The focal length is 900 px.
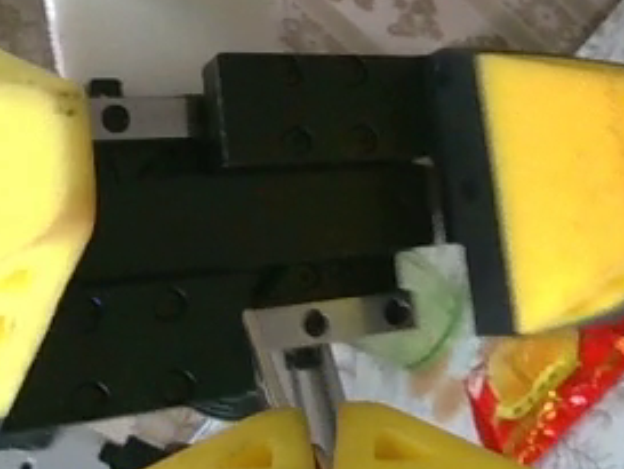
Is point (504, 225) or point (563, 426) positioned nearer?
point (504, 225)

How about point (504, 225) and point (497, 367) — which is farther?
point (497, 367)

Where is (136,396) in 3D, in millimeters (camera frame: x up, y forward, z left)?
(-29, 165, 32)

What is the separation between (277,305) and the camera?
188mm

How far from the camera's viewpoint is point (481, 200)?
18.3 cm

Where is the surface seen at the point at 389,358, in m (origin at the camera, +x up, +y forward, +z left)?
(-0.081, 0.619, -0.052)

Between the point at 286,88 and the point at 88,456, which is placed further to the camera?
the point at 88,456

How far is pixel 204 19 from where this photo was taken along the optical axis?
186 millimetres

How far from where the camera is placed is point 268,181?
0.608 ft

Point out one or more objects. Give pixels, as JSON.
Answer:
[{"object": "key", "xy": [309, 392]}]

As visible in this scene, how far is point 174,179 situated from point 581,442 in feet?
1.047

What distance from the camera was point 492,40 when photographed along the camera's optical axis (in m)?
0.735

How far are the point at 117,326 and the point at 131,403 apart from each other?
0.046 ft

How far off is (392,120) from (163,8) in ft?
0.180

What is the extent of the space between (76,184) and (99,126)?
0.093m

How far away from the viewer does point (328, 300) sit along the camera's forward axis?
0.633 feet

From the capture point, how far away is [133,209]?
0.565 feet

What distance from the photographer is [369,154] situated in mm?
192
